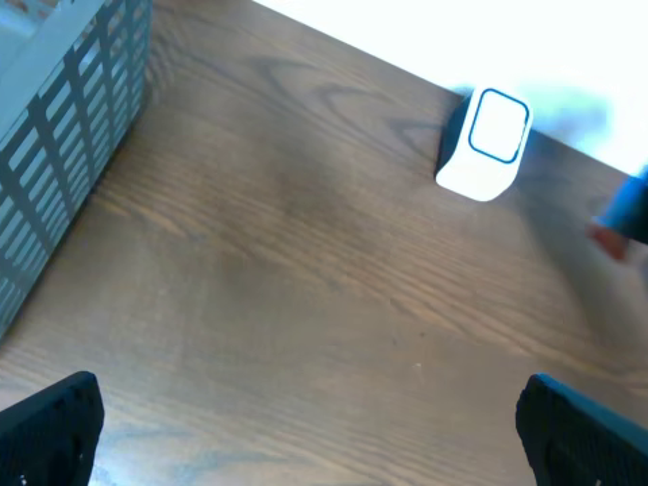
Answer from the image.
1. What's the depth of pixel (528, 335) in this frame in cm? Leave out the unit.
56.3
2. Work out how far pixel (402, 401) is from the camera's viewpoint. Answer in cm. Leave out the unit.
48.5
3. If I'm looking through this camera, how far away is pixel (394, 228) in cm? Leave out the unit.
55.2
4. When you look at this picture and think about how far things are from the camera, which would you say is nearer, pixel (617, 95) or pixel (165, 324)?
pixel (165, 324)
